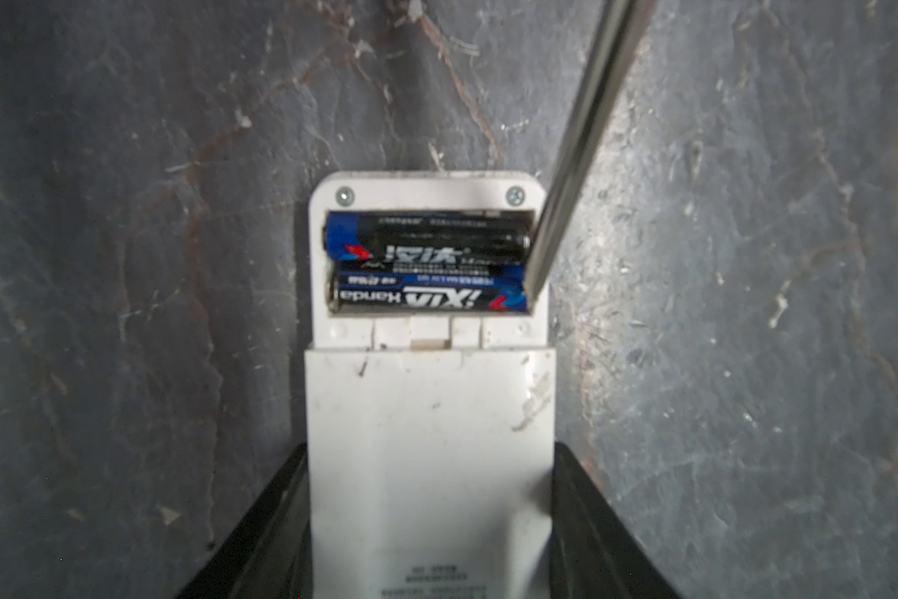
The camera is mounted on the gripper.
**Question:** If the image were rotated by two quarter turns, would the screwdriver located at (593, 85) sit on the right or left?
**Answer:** Left

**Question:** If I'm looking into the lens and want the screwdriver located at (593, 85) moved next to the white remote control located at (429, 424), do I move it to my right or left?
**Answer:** Right

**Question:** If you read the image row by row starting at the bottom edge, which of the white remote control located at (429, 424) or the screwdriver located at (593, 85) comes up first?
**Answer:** The white remote control

